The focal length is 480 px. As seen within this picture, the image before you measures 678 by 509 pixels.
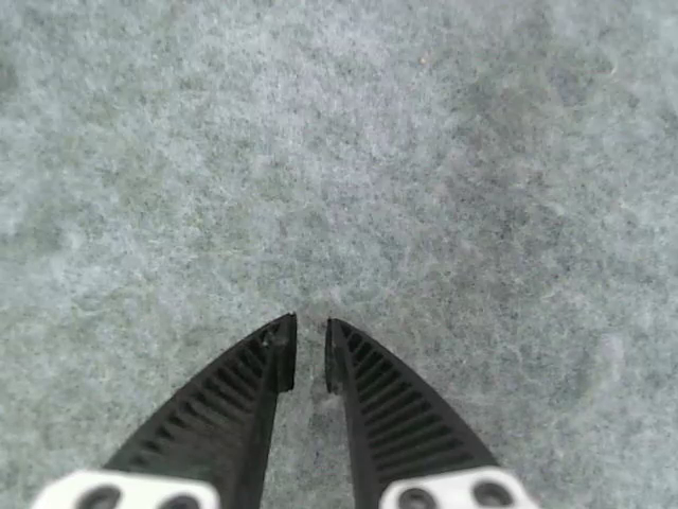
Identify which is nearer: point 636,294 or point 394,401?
point 394,401

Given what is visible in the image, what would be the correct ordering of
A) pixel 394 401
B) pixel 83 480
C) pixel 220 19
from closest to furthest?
pixel 83 480 < pixel 394 401 < pixel 220 19

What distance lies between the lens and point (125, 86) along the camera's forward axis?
13.1 centimetres

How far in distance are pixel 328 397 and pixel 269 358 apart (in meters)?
0.034

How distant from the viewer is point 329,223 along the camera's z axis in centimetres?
13.6

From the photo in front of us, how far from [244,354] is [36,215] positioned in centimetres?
7.0

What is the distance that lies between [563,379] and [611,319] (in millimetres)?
24

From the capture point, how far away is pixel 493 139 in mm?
144

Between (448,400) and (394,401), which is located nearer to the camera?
(394,401)

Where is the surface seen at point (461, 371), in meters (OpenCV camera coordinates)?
(0.033, 0.034, 0.139)

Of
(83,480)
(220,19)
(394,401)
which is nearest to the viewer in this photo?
(83,480)

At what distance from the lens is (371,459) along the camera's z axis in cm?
8.7

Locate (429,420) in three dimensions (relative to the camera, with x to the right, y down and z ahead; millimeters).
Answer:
(16, 32, 93)

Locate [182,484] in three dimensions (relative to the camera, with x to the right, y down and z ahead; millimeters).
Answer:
(-24, 33, 70)

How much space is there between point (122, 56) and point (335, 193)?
6.9 cm

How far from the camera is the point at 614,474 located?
0.143 m

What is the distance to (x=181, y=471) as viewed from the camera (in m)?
0.076

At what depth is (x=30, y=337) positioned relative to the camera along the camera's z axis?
0.125 meters

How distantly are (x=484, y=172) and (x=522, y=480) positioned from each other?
9.1 centimetres

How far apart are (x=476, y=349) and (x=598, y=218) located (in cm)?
5.6

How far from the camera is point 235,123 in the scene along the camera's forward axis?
0.441ft

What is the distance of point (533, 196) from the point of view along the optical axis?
0.145 metres

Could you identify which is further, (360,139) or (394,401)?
(360,139)
